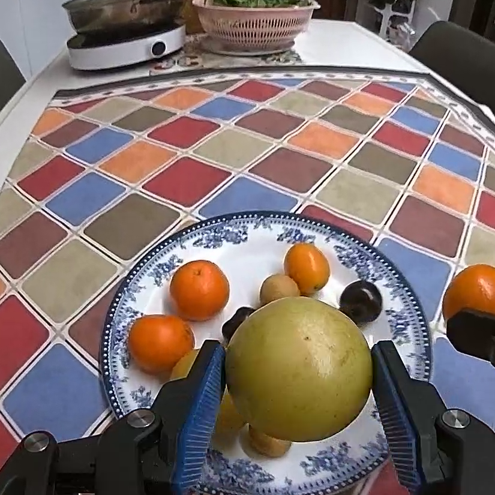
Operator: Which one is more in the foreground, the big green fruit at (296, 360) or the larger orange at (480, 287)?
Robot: The big green fruit, by the look of it.
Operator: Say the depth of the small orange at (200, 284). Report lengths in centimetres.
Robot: Around 22.8 cm.
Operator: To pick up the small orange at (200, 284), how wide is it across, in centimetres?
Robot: I'd put it at 3.8 cm.
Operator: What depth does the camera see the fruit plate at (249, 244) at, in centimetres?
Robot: Estimated at 29.0 cm.
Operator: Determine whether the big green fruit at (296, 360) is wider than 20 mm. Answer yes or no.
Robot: Yes.
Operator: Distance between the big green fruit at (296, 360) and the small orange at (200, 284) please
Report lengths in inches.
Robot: My estimate is 5.8 in.
